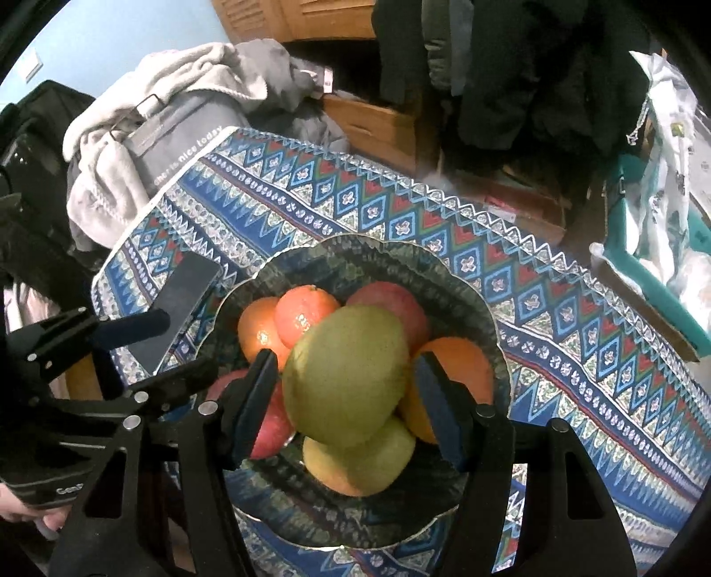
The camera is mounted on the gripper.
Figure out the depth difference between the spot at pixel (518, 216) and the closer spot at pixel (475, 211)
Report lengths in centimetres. Roughly 22.5 cm.
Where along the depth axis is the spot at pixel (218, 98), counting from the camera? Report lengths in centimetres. Its depth is about 36.7 cm.
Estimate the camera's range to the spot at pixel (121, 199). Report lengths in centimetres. Roughly 32.8 cm from the viewpoint.
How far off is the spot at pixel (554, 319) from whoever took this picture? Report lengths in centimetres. I'd say 17.4 cm.
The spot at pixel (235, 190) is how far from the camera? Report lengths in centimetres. The spot at pixel (235, 190) sits about 34.7 cm away.
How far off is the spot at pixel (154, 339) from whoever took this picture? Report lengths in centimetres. It's about 26.8 cm away.
